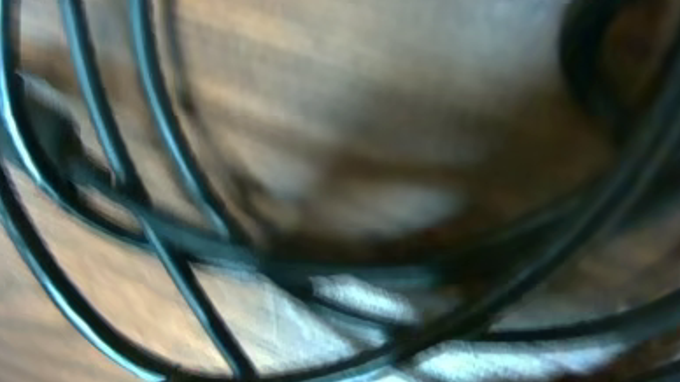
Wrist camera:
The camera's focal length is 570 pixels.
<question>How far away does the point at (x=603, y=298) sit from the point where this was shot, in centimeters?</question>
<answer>9.0 cm</answer>
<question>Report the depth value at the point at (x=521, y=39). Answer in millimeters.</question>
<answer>78 mm</answer>
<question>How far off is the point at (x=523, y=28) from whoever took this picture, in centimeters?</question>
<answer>7.8 cm</answer>
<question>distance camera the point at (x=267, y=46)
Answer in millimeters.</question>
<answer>92 mm</answer>
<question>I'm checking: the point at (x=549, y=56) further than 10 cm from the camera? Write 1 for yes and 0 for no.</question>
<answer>0</answer>
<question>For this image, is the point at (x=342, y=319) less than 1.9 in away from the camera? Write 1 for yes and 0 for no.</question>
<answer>0</answer>
